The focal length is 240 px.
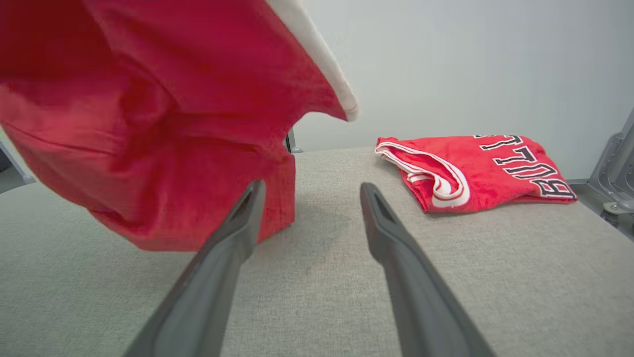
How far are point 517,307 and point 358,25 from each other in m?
0.620

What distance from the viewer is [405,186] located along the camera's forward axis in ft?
1.067

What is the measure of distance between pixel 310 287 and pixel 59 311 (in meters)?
0.239

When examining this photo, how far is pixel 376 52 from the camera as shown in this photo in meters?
0.616

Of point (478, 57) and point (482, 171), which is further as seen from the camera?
point (478, 57)

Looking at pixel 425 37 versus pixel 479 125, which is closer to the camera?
pixel 425 37

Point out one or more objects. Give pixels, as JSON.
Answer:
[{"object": "garment", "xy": [149, 124]}]

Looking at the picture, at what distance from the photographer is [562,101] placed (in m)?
0.637

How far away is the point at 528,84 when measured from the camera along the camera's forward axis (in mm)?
625

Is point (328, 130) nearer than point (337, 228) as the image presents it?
No

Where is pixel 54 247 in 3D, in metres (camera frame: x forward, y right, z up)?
(0.288, -0.326, -0.092)

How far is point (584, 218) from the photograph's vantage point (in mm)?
263

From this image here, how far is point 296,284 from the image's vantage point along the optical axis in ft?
0.710

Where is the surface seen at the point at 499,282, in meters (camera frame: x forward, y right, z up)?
(0.203, 0.158, -0.093)

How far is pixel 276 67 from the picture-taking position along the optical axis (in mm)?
151

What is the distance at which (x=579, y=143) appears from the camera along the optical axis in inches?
27.26

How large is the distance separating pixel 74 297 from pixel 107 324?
0.203ft

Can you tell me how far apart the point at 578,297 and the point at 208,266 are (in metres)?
0.282
